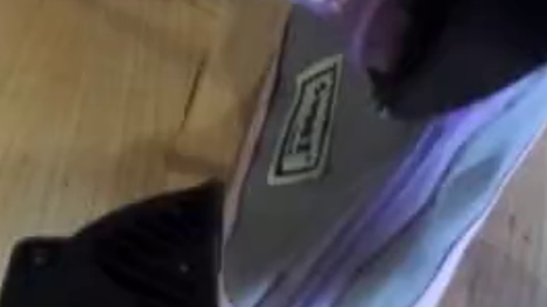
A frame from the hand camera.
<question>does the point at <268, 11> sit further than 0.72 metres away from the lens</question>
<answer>no</answer>
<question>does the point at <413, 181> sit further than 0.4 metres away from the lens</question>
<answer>no</answer>
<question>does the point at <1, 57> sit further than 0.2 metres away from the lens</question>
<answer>yes</answer>
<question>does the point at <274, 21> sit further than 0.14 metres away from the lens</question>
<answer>yes</answer>
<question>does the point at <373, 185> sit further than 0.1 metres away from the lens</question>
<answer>yes</answer>
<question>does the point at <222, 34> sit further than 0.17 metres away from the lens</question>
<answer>yes</answer>
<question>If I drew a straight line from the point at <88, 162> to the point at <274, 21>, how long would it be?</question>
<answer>0.09 metres</answer>
